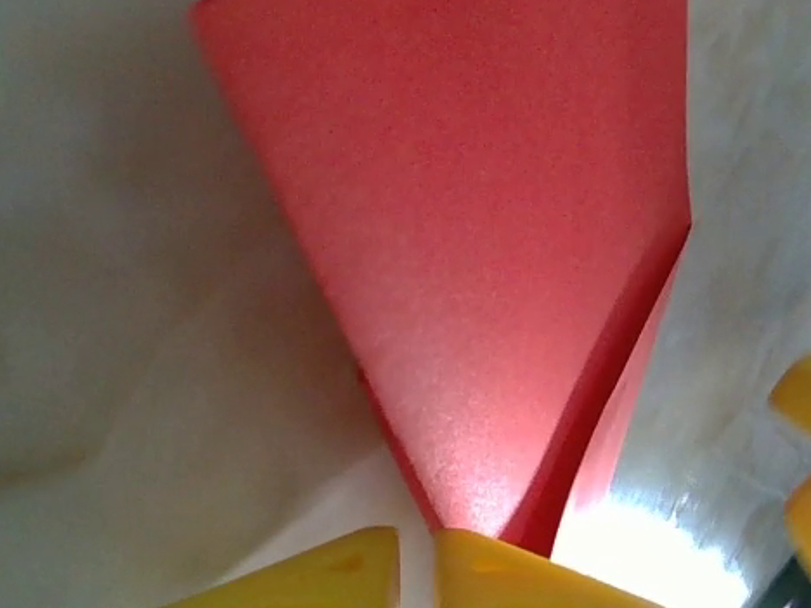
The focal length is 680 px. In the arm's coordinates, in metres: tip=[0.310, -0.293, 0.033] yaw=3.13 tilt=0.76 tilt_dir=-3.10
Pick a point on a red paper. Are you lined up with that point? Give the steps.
Red paper: pixel (447, 64)
Going straight down, the gripper lands at: (342, 502)
Gap right in the picture ≈ 0.018 m
Gap up in the picture ≈ 0.063 m
Picture right, in the arm's axes = (cos(yaw), sin(yaw)) = (cos(3.13), sin(3.13)) = (-1.000, 0.012)
Picture up, in the arm's axes = (-sin(yaw), cos(yaw)) = (-0.012, -1.000)
Move = gap right * picture right + gap up * picture up = 0.018 * (-1.000, 0.012) + 0.063 * (-0.012, -1.000) = (-0.019, -0.063) m
Target = tip + move = (0.310, -0.293) + (-0.019, -0.063) = (0.291, -0.356) m
Length of the move = sqrt((-0.019)^2 + (-0.063)^2) = 0.066 m
Lined up (within 0.02 m)? 0.066 >= 0.02, so no
